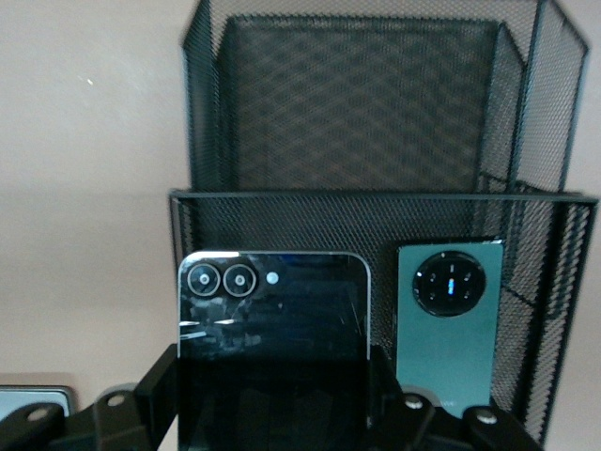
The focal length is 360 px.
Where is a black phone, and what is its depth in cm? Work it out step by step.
Pixel: (274, 340)
Endpoints: (178, 350), (368, 350)
Span in the image = 368 - 178 = 190 px
Real span ≈ 7.1 cm
Depth = focal length · real span / span in the image = 360 · 7.1 / 190 = 13.5 cm
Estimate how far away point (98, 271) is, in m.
0.384
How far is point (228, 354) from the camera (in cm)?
13.5
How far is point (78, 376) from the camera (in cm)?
41.6
